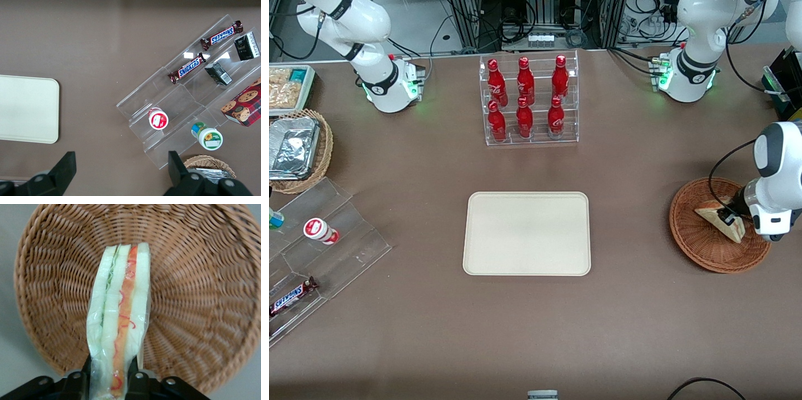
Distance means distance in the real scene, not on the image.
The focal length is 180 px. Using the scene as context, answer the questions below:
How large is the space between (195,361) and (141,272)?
15.3 cm

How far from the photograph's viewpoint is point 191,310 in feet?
0.801

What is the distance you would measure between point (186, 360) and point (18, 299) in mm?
237

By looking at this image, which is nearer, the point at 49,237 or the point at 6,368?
the point at 49,237

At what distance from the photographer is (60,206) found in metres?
0.194

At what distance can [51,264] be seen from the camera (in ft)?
0.797

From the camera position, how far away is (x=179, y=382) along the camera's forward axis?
0.355 feet

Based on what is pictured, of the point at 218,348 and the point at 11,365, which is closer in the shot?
the point at 218,348

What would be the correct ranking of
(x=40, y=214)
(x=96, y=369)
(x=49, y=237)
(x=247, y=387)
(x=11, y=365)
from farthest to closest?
(x=11, y=365) → (x=247, y=387) → (x=49, y=237) → (x=40, y=214) → (x=96, y=369)

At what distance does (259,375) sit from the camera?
0.274 metres

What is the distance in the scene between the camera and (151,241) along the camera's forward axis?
0.225 metres

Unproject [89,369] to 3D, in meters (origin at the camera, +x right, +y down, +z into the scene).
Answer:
(-0.029, 0.047, 0.128)

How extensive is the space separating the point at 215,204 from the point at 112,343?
0.510 ft

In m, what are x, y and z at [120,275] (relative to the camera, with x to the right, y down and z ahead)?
(-0.009, -0.025, 0.173)

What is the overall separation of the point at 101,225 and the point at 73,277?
0.079 metres

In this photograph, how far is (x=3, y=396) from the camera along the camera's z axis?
0.314 feet

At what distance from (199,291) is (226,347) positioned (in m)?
0.075

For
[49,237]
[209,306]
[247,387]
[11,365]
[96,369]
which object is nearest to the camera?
[96,369]

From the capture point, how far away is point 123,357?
14.3 centimetres

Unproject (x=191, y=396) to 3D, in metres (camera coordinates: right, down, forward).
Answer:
(0.032, 0.049, 0.096)

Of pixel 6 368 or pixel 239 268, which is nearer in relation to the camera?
pixel 239 268

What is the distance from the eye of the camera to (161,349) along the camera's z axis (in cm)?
26.9

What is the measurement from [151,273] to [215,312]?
0.323ft
